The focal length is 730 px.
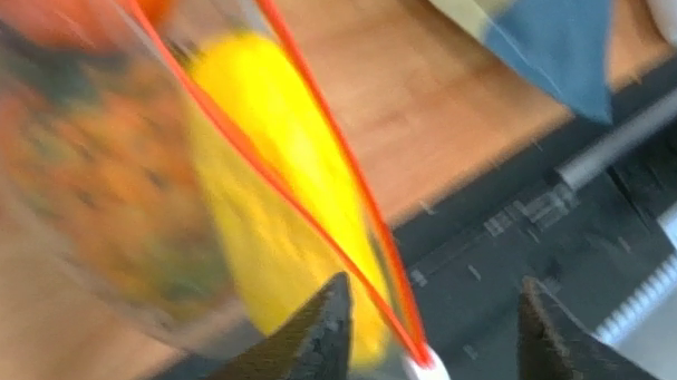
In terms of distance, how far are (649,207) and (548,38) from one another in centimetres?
18.8

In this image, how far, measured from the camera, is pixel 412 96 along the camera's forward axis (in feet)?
1.685

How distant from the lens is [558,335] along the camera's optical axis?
0.345ft

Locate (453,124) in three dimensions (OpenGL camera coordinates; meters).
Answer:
(0.085, 0.048, -0.523)

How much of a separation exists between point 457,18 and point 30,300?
309 millimetres

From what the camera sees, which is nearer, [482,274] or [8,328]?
[8,328]

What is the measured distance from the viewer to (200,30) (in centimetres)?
25.0

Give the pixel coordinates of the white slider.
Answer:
(431,378)

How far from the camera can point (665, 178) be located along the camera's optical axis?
0.592 meters

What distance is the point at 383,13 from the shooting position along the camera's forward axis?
0.520m

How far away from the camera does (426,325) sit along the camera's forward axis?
0.474 m

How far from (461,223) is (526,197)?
0.215 ft

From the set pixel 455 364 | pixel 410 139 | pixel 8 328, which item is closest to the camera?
pixel 8 328

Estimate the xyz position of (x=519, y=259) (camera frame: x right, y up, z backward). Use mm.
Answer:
(132, -50, -516)

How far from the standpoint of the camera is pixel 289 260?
245 millimetres

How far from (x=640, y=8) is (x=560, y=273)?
0.284m

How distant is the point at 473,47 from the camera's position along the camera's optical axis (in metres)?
0.548
